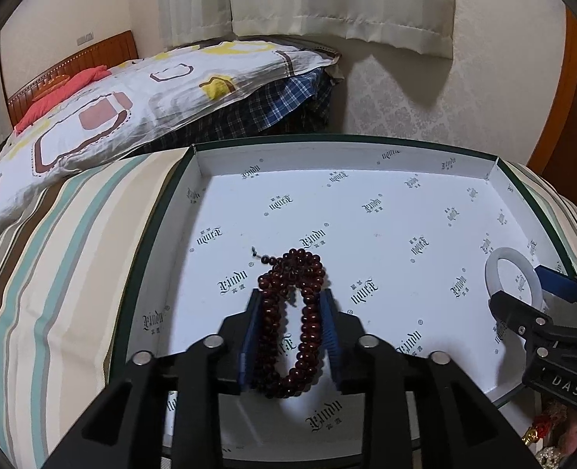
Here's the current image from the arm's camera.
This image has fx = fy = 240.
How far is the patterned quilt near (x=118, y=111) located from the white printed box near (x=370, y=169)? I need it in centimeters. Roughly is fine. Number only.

51

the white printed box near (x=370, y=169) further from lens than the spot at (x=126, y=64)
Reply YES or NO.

NO

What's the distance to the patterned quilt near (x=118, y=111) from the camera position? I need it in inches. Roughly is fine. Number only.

14

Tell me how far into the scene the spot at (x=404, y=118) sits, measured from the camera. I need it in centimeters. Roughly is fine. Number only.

66

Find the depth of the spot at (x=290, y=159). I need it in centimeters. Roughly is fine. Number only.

20

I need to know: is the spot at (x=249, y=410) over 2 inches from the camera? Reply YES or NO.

YES

